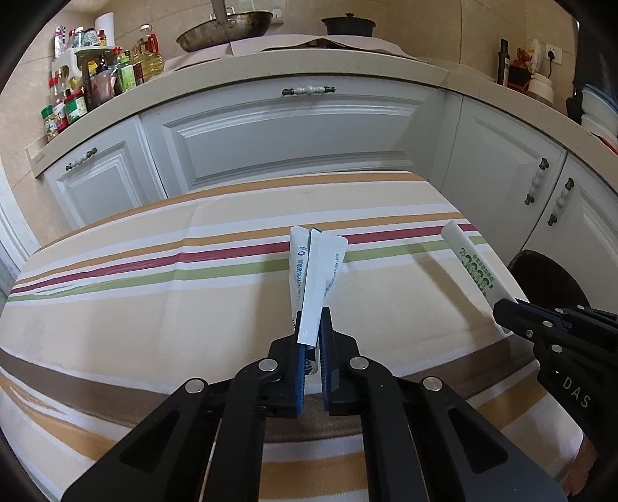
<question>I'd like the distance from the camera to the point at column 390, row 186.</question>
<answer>Estimated at 0.266 metres.</answer>
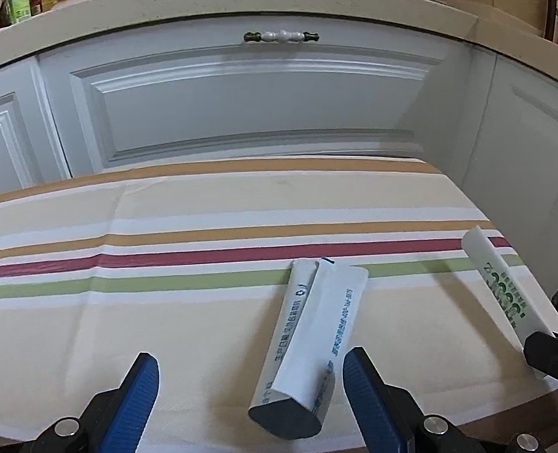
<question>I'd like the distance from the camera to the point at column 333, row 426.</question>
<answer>Estimated at 0.121 metres.</answer>
